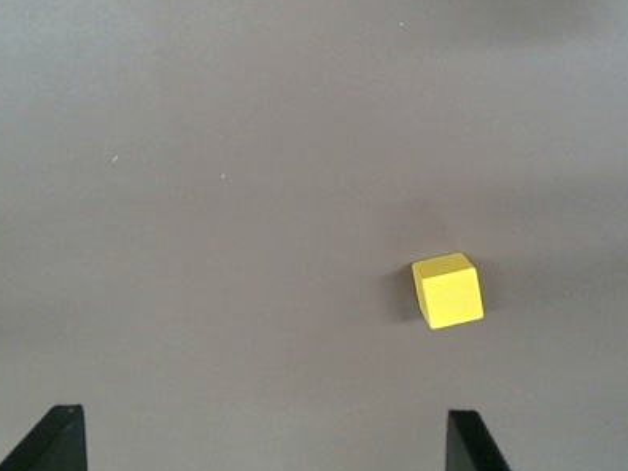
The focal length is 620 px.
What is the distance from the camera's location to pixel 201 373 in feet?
2.026

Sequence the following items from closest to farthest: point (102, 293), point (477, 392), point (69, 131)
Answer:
point (69, 131) < point (102, 293) < point (477, 392)

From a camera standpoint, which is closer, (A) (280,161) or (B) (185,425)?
(A) (280,161)

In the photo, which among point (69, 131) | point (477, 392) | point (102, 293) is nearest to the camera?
point (69, 131)

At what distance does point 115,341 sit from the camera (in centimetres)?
60.6

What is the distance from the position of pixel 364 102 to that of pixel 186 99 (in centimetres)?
16.0

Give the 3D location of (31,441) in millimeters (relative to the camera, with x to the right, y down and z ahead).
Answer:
(-61, 44, 134)

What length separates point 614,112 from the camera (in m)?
0.559

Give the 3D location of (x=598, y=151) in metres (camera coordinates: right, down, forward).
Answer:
(0.265, -0.078, 0.569)

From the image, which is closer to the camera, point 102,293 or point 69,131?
point 69,131

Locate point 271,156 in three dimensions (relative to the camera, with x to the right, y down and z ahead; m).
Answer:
(-0.039, -0.072, 0.562)

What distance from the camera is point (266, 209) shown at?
0.575 meters

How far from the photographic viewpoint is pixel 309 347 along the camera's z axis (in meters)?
0.614

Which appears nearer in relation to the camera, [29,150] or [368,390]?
[29,150]

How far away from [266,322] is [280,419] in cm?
10.6

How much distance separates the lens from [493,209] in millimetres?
581

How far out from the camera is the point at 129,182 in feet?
1.851

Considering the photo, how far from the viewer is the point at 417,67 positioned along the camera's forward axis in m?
0.544

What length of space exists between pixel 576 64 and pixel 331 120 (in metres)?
0.227

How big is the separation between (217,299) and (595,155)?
0.382m

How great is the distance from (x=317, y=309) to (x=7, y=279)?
29.8 centimetres

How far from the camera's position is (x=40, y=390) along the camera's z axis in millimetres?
618

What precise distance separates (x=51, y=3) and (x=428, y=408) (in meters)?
0.522
